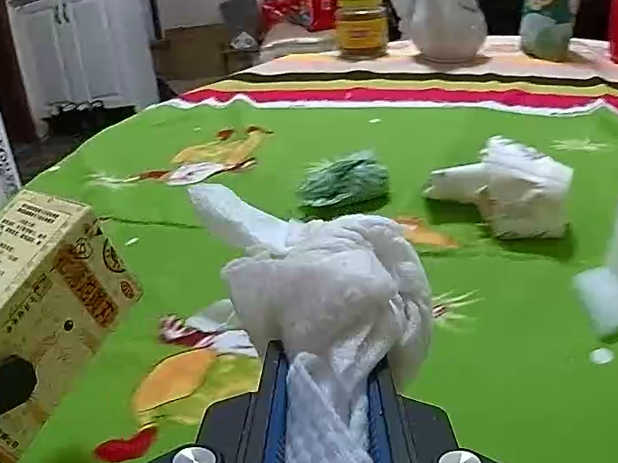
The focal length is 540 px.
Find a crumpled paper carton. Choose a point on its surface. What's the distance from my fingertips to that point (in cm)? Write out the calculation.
Where the fingertips would meet: pixel (328, 376), depth ~ 12.9 cm
Crumpled paper carton: pixel (522, 189), depth ~ 35.7 cm
Ahead = object depth - fingertip depth = 35.7 - 12.9 = 22.8 cm
Right of the fingertips ~ 13.6 cm
Down from the fingertips ~ -6.3 cm
Straight-line distance = sqrt(ahead**2 + right**2 + down**2) = sqrt(22.8**2 + 13.6**2 + (-6.3)**2) = 27.3 cm
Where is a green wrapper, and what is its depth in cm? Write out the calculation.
Location: (344, 180)
Edges: (297, 191), (387, 171)
Span in the image = sqrt((387 - 297)**2 + (191 - 171)**2) = 92 px
True span ~ 7.4 cm
Depth = focal length * true span / span in the image = 540 * 7.4 / 92 = 43.4 cm
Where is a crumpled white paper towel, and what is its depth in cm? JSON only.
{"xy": [338, 298], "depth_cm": 11.0}
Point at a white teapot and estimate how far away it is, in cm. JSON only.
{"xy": [447, 10], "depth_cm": 77.9}
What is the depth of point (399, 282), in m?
0.12
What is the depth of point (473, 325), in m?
0.30
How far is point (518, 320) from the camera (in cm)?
29.8
